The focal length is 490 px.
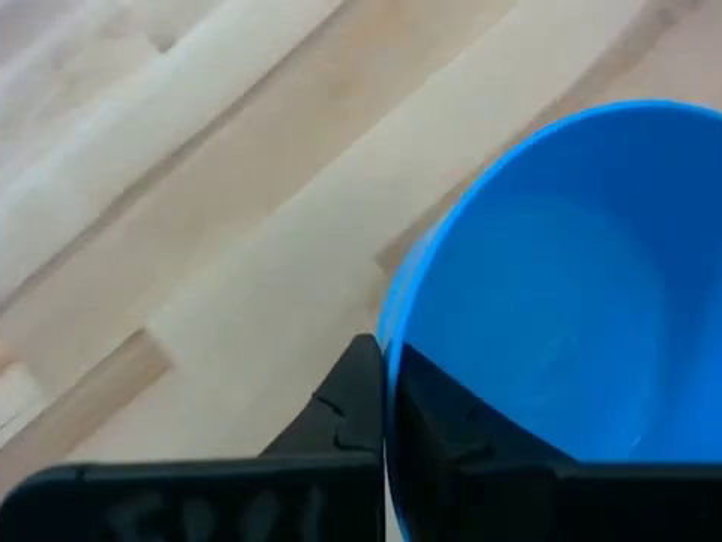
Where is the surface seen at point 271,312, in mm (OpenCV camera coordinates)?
(-39, 18, 213)

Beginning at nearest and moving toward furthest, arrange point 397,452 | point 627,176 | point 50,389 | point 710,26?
point 397,452 < point 627,176 < point 50,389 < point 710,26

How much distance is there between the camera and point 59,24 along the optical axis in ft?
0.71

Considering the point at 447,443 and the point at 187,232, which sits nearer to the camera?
the point at 447,443

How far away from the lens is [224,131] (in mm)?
217

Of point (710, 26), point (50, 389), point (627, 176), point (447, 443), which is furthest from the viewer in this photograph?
point (710, 26)

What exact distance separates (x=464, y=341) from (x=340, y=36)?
15.7 centimetres

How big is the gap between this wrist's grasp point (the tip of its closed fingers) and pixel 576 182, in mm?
71

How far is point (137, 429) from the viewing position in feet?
0.68

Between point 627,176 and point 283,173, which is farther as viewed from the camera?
point 283,173

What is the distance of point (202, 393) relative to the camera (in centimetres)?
20.9

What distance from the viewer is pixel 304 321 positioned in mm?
213

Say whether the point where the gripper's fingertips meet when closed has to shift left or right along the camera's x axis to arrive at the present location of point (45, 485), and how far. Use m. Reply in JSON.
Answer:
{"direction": "left", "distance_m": 0.029}

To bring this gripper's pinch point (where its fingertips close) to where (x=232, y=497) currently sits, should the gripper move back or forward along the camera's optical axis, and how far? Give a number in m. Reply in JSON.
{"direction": "back", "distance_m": 0.074}

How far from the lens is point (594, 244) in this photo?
14.2 cm

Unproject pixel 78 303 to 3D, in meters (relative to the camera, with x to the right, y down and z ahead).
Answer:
(-0.124, 0.014, 0.209)

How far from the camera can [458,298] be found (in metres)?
0.13

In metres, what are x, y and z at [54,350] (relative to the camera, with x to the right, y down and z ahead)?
(-0.134, 0.035, 0.207)

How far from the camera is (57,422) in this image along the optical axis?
0.20m

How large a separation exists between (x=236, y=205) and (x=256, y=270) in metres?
0.03

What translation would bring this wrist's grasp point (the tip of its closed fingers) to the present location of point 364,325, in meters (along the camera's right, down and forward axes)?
(-0.005, 0.004, 0.105)

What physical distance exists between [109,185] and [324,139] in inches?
3.87

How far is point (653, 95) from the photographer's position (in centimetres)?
22.7

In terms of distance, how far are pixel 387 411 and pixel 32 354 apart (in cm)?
19.2

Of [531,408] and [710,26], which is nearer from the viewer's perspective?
[531,408]

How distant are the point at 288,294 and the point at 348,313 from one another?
2.8 cm

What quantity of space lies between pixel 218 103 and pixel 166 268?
78mm
